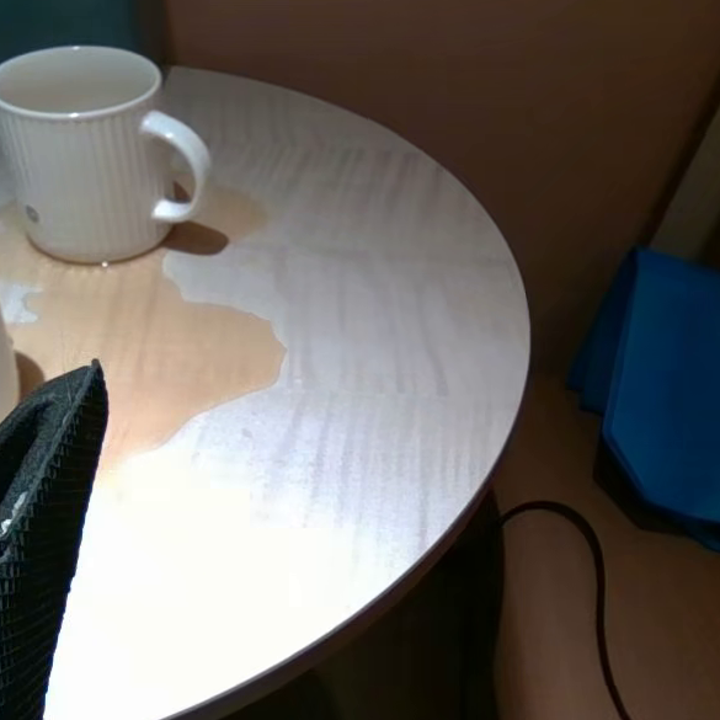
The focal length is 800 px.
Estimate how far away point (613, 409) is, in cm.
67.0
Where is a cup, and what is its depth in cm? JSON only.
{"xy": [86, 132], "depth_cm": 40.9}
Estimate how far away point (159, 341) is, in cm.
42.7
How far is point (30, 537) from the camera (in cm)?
8.5
